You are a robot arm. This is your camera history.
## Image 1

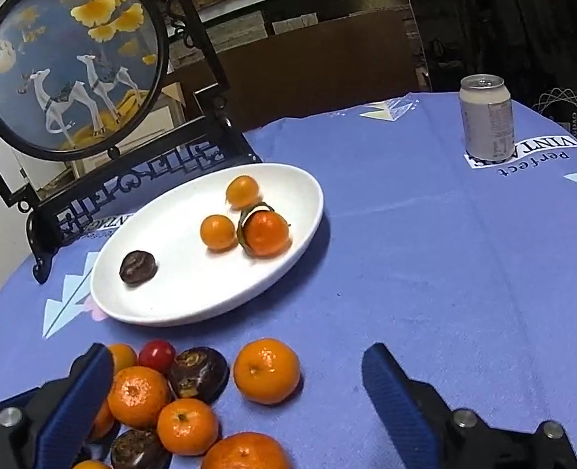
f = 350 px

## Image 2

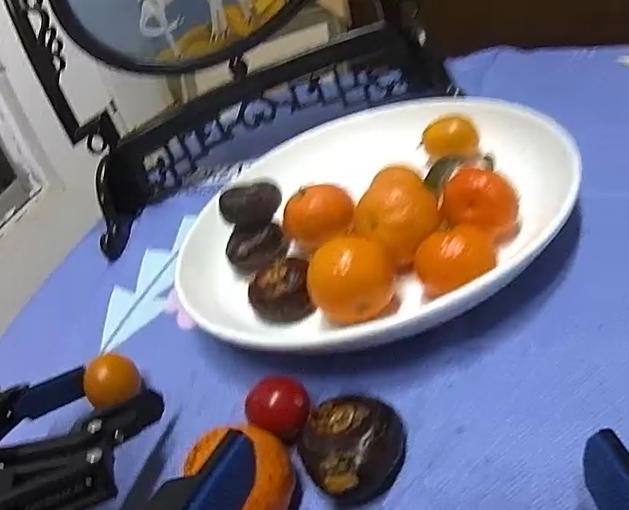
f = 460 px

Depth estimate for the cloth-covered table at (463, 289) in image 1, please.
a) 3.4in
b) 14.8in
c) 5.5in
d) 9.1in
d
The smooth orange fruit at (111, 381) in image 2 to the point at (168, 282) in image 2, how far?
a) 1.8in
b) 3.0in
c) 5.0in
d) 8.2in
c
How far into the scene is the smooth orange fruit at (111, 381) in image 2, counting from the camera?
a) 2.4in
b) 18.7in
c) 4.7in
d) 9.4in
d
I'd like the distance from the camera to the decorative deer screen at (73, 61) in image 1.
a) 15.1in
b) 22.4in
a
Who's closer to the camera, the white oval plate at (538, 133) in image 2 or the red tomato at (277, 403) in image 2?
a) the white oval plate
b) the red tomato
b
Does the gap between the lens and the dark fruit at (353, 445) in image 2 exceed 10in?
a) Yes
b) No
b
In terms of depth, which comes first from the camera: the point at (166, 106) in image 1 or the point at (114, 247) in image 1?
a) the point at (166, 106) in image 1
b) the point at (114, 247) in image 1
b
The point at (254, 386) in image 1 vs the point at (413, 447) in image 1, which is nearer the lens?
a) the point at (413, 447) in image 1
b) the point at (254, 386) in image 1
a
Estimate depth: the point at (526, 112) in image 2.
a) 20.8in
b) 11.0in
b
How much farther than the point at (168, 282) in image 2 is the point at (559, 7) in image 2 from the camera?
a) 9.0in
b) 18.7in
b
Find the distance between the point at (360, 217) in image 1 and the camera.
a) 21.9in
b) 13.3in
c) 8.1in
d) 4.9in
b
